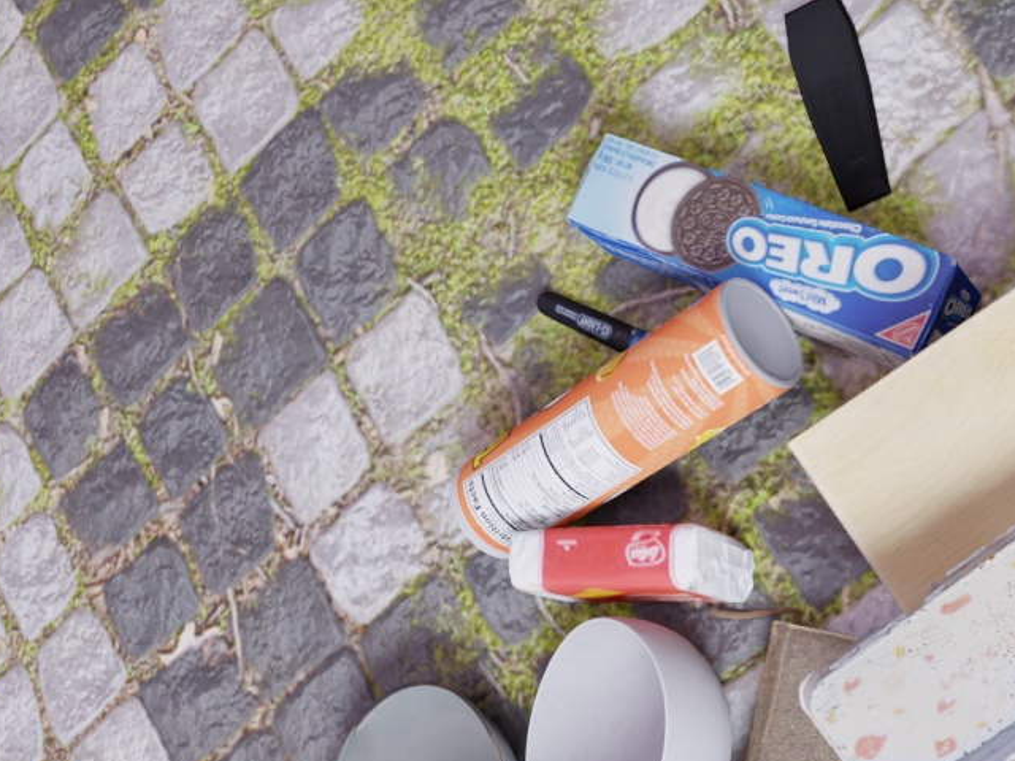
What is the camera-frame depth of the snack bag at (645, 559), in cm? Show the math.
Edge pixels: (507, 560), (754, 565)
Actual size across the view ~ 13.5 cm
Apparent size = sqrt((754 - 507)**2 + (565 - 560)**2) = 247 px
Focal length ~ 1460 px
Depth = focal length * actual size / apparent size = 1460 * 13.5 / 247 = 79.8 cm
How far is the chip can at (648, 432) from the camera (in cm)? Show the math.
Edge pixels: (468, 528), (786, 317)
Actual size across the view ~ 20.6 cm
Apparent size = sqrt((786 - 468)**2 + (528 - 317)**2) = 382 px
Depth = focal length * actual size / apparent size = 1460 * 20.6 / 382 = 78.7 cm
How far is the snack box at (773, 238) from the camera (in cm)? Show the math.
Edge pixels: (582, 180), (968, 319)
Actual size across the view ~ 22.1 cm
Apparent size = sqrt((968 - 582)**2 + (319 - 180)**2) = 410 px
Depth = focal length * actual size / apparent size = 1460 * 22.1 / 410 = 78.7 cm
